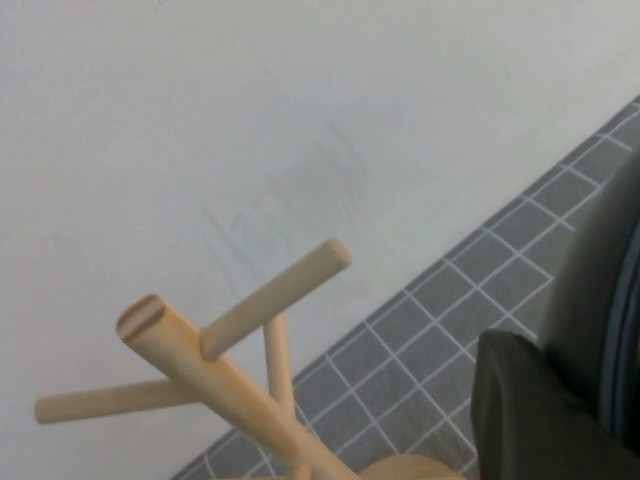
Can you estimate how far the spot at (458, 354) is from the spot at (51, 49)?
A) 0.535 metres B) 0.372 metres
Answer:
B) 0.372 metres
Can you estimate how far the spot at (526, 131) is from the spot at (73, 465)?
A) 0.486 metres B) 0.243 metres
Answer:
A) 0.486 metres
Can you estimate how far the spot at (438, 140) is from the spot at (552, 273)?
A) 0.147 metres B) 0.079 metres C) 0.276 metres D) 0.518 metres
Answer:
A) 0.147 metres
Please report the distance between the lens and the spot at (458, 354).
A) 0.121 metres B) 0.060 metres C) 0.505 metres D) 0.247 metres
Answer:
C) 0.505 metres
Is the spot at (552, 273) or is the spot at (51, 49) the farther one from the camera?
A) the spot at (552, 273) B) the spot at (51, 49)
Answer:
A) the spot at (552, 273)
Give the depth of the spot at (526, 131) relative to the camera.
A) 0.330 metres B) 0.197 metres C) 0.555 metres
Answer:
C) 0.555 metres
